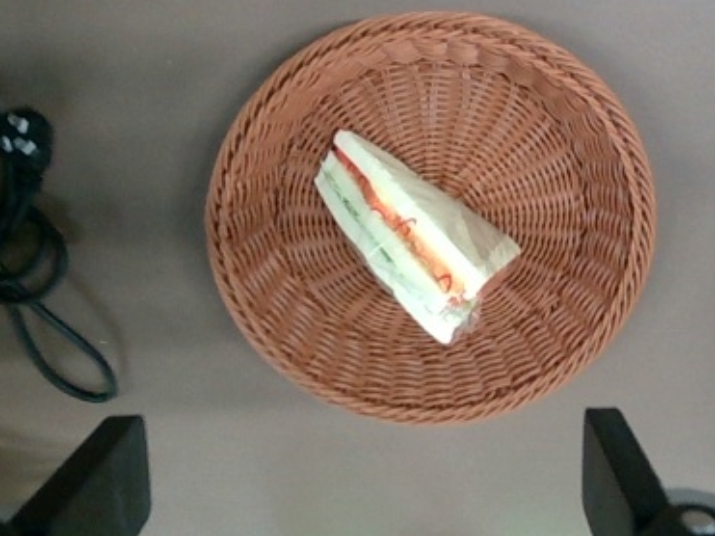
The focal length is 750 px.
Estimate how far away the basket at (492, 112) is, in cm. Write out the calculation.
True size ≈ 28.9 cm
Opposite edges: (207, 217), (654, 217)
Apparent size = 654 − 207 = 447 px
Depth = focal length × true size / apparent size = 750 × 28.9 / 447 = 48.5 cm
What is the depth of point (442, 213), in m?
0.467
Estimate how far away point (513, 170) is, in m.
0.513
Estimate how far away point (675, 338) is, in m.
0.590
